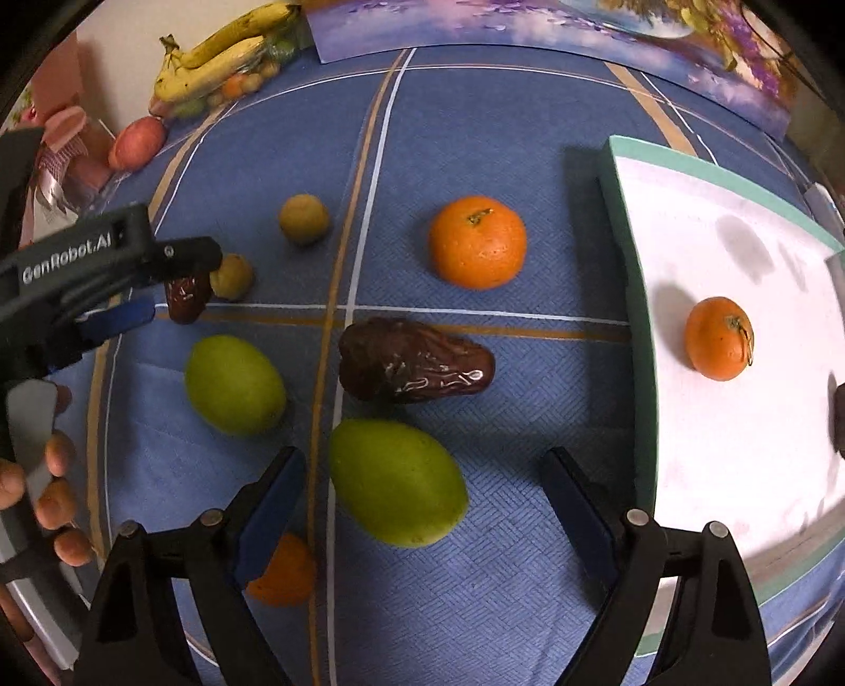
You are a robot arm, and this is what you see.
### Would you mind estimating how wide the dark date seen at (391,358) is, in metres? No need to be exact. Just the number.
0.03

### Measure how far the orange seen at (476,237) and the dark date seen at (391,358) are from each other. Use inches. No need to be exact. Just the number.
2

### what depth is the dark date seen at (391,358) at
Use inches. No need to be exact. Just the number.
4

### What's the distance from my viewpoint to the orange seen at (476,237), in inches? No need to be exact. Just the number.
4

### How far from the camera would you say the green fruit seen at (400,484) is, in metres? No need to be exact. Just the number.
0.09

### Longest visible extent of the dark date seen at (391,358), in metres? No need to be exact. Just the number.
0.05

